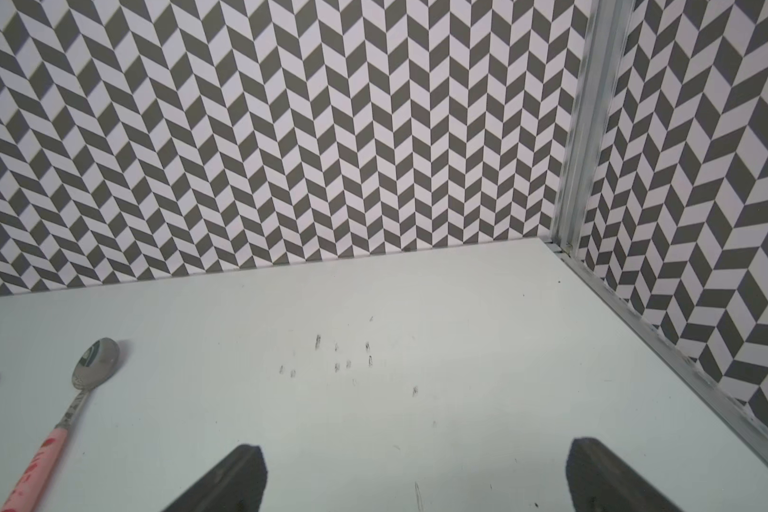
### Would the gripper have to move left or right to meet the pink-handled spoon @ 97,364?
left

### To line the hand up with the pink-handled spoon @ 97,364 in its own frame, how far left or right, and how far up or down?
left 267 mm, then down 116 mm

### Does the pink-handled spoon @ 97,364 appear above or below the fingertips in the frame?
above

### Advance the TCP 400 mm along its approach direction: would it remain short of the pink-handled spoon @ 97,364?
no

